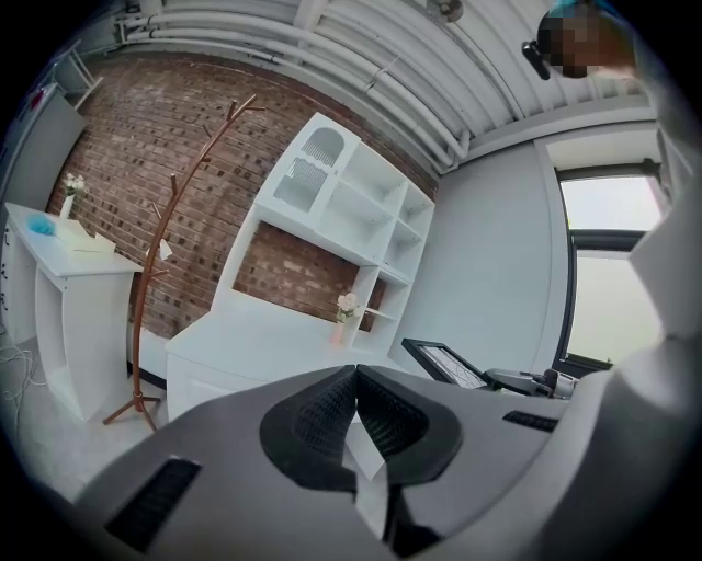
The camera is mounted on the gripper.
Relative to the camera, the spot at column 205, row 205 is deeper than the spot at column 215, row 331 by 11.1 inches.
The distance between the lens and the spot at column 233, row 388 is 13.2 inches.
Judging by eye, the spot at column 357, row 155 is 35.6 inches from the camera.
In this image, the depth of the spot at column 365, row 227 is roughly 45.1 inches.
Of the spot at column 290, row 202 and the spot at column 327, row 243, the shallower in depth is the spot at column 290, row 202.
The real-world distance between the spot at column 290, row 202 and the spot at column 327, row 243 is approximately 11.5 inches.
A straight line from the spot at column 357, row 155 to the spot at column 205, row 205 would be 38.9 inches long.
